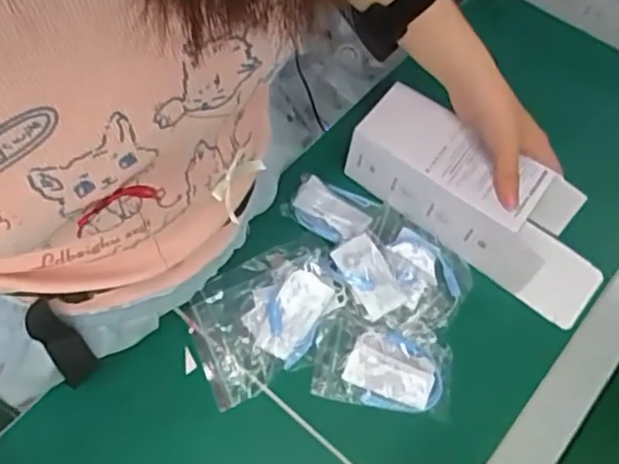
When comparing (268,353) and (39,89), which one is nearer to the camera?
(39,89)

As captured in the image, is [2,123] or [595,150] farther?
[595,150]

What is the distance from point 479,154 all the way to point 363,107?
0.129 meters

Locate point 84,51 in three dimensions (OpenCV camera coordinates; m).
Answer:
(-0.071, -0.057, 0.201)

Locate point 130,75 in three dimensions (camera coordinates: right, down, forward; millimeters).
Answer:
(-62, -54, 221)

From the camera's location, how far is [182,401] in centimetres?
51.0

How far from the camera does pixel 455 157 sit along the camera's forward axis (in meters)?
0.543

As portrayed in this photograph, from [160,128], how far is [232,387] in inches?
12.36

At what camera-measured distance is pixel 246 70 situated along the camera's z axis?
262 millimetres

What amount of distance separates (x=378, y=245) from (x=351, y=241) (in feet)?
0.077

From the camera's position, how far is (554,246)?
0.576m

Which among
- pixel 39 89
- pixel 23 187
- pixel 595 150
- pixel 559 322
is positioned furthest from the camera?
pixel 595 150

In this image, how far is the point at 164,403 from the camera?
20.00 inches

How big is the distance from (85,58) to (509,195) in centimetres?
39.5

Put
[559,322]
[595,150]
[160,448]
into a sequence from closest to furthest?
1. [160,448]
2. [559,322]
3. [595,150]

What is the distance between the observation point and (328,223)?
22.35 inches

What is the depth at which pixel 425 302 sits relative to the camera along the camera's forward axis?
55.2 centimetres

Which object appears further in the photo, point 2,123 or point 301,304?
point 301,304

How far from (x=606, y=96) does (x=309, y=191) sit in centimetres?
36.1

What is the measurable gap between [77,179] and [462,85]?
0.369 meters

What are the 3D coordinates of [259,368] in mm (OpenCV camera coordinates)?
(-40, 111, 516)

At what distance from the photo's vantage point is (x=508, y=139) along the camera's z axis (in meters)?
0.512

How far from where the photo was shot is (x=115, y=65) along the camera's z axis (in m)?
0.213
